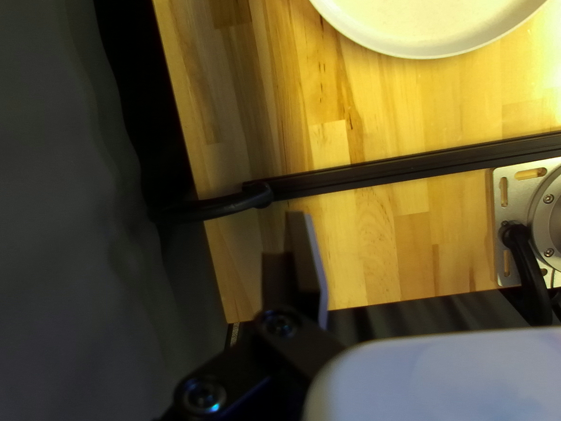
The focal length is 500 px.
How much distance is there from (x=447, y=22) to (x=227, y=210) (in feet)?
0.828

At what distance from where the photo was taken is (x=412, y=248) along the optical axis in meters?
0.514

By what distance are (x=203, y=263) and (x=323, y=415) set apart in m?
0.578

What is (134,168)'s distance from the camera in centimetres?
59.4

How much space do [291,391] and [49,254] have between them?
356 mm

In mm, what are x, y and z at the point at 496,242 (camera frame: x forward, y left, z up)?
(511, -213, -32)

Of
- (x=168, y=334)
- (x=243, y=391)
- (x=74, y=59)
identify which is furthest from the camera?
(x=168, y=334)

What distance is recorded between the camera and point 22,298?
1.169 feet

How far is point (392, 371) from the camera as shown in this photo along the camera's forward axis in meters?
0.074

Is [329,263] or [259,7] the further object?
[329,263]

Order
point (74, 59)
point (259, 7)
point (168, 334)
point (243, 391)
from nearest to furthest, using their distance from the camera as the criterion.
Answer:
point (243, 391)
point (259, 7)
point (74, 59)
point (168, 334)

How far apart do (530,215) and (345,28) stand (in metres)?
0.250

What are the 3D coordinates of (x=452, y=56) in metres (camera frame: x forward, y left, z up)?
(0.443, -0.145, 0.130)

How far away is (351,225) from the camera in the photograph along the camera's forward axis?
507 millimetres

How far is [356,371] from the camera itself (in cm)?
7.5

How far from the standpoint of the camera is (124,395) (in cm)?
47.9

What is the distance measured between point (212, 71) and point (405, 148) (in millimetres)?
195

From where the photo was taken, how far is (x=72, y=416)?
39.2 centimetres

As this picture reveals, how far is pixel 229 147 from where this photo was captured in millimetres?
484

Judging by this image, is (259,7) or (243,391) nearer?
(243,391)

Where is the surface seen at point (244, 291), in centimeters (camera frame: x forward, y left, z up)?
(53.2, 3.9, -8.7)

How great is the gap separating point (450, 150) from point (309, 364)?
427 millimetres
